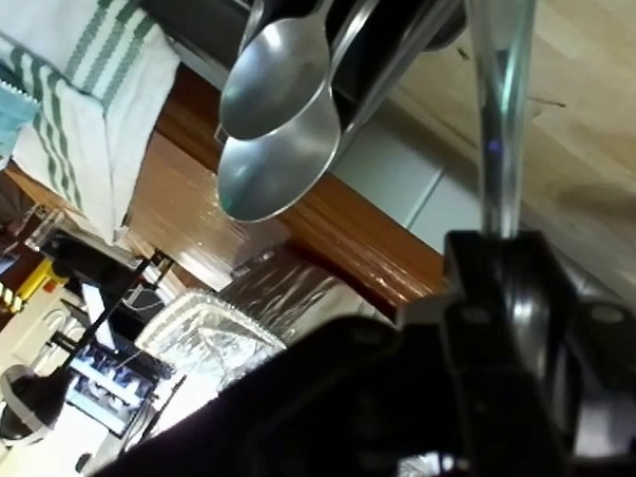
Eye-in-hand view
Straight-line distance, the spot at pixel column 357, row 120 to the fork at column 503, row 17 (centimeters)? Answer in JSON.
Answer: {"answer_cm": 15}
Determine the distance from the spot at pixel column 89, row 230 to the spot at pixel column 501, row 112. Answer in centimeters. Answer in JSON.
Answer: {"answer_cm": 244}
The spot at pixel column 89, row 230 — depth (centimeters)? Answer in JSON.
Answer: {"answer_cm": 248}
